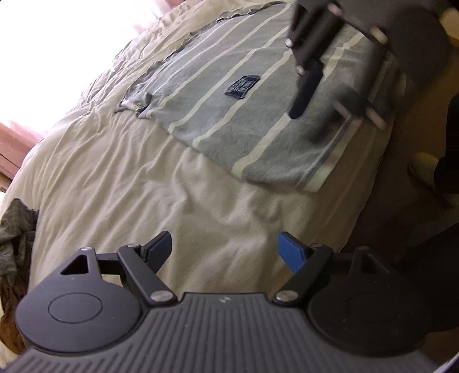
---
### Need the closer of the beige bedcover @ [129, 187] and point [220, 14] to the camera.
The beige bedcover @ [129, 187] is the nearer one.

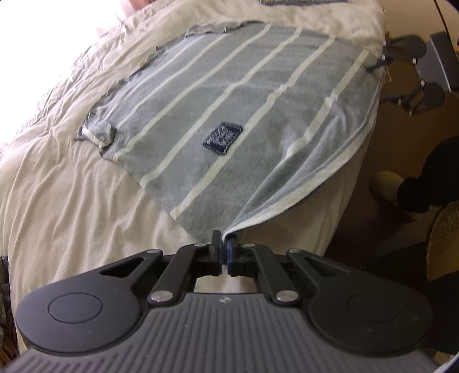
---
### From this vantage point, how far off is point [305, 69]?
Roughly 311 mm from the viewpoint.

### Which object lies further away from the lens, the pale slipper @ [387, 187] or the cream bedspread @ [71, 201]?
The pale slipper is more distant.

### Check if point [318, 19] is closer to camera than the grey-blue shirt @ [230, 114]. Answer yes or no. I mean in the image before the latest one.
yes

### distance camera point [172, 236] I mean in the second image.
The camera is 238 mm from point [172, 236].

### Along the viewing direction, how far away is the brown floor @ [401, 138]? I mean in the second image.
The camera is 781 mm from the brown floor @ [401, 138].

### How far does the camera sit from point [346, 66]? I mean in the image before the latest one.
Its depth is about 226 mm.

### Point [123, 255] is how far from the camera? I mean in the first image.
86 mm or so.

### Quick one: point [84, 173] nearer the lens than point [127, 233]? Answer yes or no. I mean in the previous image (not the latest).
no

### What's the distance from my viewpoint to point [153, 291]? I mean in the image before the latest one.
It's 61 mm away.

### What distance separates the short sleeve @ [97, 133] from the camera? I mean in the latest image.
Approximately 372 mm.

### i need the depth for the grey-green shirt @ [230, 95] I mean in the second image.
The camera is 323 mm from the grey-green shirt @ [230, 95].

